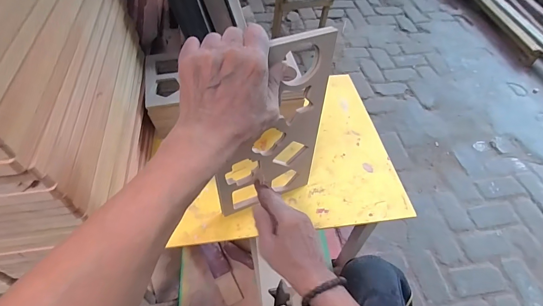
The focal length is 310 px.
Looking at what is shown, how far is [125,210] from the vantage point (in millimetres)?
222

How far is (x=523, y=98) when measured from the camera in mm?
1700

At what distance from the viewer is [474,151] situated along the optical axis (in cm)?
143.1

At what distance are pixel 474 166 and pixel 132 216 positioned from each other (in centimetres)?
153.3

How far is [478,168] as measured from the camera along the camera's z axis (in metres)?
1.37

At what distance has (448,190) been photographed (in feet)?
4.20

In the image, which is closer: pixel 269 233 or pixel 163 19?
pixel 269 233

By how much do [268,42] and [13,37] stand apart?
216 millimetres

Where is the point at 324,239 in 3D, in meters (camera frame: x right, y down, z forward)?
(0.140, 0.229, 0.817)

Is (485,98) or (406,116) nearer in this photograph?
(406,116)

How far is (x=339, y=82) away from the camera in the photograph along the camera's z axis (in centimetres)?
76.6

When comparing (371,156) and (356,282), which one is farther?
(371,156)

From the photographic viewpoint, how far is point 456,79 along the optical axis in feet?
5.65

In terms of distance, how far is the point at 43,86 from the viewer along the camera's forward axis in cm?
27.6

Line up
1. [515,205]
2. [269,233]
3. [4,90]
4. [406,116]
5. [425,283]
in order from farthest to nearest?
[406,116] > [515,205] > [425,283] > [269,233] > [4,90]

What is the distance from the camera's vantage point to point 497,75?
1892mm

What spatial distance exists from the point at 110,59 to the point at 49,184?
0.783 ft

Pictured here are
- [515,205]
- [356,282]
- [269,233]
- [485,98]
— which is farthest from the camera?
[485,98]

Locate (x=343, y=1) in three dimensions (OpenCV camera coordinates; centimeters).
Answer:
(51.8, -109.1, 219.9)

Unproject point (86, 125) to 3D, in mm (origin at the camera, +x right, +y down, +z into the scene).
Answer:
(-205, -30, 338)

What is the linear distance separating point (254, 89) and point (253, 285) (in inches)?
25.32

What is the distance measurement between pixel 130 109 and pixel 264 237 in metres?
0.31

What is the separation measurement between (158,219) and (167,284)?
27.79 inches
